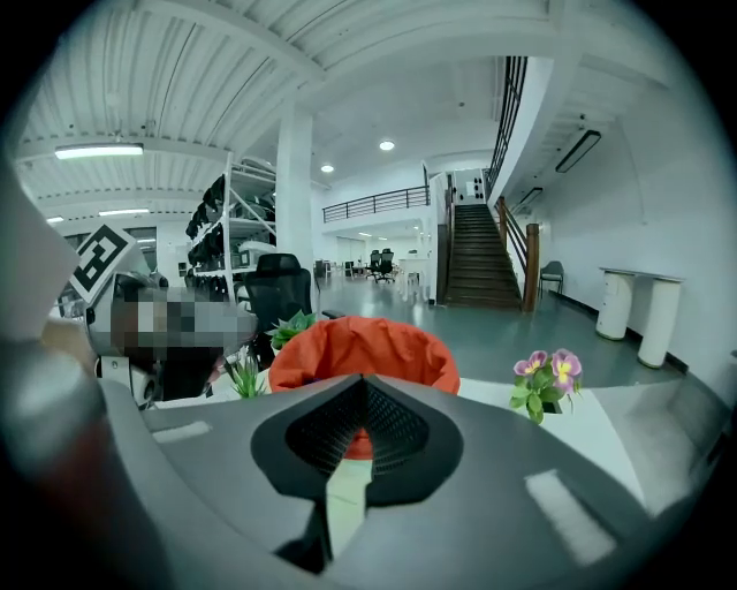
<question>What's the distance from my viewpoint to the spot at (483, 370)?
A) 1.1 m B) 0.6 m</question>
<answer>A) 1.1 m</answer>
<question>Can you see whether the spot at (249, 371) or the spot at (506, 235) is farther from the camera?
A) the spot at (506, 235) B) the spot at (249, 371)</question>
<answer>A) the spot at (506, 235)</answer>
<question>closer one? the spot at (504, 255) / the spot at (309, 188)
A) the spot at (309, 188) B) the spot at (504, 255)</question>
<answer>A) the spot at (309, 188)</answer>
